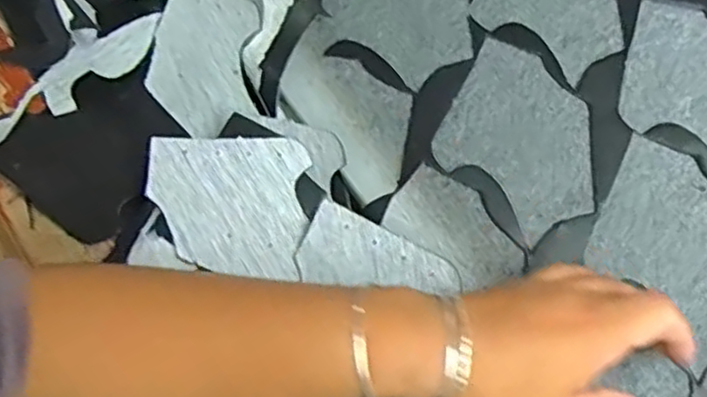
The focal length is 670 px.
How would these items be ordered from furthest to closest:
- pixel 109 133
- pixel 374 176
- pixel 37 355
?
1. pixel 109 133
2. pixel 374 176
3. pixel 37 355

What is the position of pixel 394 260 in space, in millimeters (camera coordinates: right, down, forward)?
(25, 37, 413)

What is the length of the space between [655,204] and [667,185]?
0.050ft

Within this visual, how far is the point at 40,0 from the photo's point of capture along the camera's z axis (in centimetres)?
48.4

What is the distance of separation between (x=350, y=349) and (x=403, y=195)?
0.454ft

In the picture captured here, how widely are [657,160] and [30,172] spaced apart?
413mm

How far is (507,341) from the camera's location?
308 mm

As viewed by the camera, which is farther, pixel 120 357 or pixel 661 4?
pixel 661 4

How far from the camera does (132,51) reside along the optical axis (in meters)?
0.50

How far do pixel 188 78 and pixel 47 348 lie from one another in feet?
0.77

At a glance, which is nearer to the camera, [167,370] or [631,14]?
[167,370]

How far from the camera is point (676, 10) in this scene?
1.475 ft

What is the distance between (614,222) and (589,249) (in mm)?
24

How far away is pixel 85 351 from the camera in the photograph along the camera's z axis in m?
0.31

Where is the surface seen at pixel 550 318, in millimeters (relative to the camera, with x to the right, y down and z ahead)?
(92, 56, 314)

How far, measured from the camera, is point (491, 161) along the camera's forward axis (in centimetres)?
43.2

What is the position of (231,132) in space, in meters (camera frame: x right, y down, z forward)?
(-0.080, -0.044, 0.450)

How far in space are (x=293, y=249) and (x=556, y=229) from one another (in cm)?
16.4

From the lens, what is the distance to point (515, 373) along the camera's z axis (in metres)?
0.30

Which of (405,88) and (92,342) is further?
(405,88)

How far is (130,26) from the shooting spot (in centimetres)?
50.9

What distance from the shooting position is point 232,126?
0.45 meters

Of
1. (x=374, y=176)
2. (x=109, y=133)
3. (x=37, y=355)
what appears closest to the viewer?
(x=37, y=355)
